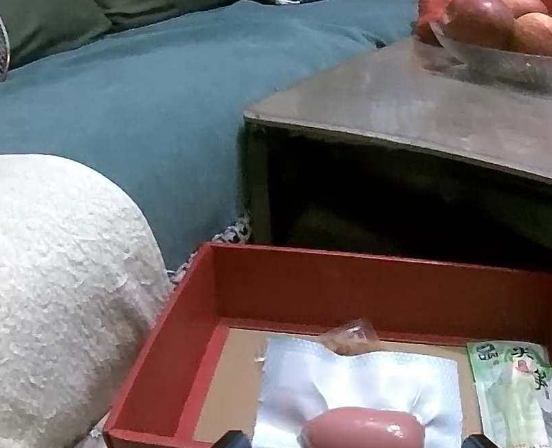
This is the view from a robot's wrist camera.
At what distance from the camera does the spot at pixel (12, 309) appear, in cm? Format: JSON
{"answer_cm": 22.9}
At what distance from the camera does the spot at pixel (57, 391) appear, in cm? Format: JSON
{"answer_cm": 24.4}
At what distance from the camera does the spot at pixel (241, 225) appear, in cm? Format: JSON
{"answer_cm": 42.5}
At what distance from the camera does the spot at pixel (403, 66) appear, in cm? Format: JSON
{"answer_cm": 56.9}
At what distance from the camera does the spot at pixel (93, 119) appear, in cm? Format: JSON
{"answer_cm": 38.2}
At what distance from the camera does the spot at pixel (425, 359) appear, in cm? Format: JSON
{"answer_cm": 15.5}
